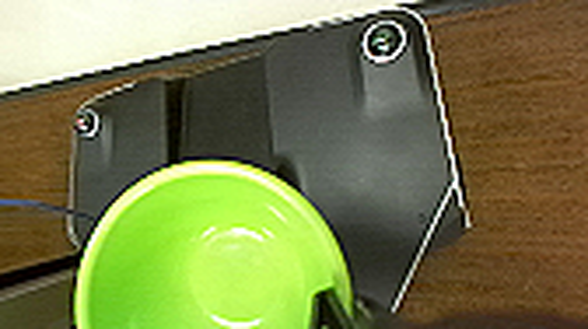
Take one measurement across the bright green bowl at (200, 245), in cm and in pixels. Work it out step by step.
Physical span ≈ 12.4 cm
Endpoints: (85, 245), (337, 245)
Span in pixels = 337 - 85 = 252 px
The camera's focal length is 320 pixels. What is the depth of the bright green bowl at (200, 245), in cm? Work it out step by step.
Depth = focal length · physical span / span in pixels = 320 · 12.4 / 252 = 15.7 cm
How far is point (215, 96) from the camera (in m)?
0.557
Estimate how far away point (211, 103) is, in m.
0.557
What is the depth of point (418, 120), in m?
0.395
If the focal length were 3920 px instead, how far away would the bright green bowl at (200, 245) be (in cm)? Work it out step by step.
Depth = focal length · physical span / span in pixels = 3920 · 12.4 / 252 = 192.9 cm
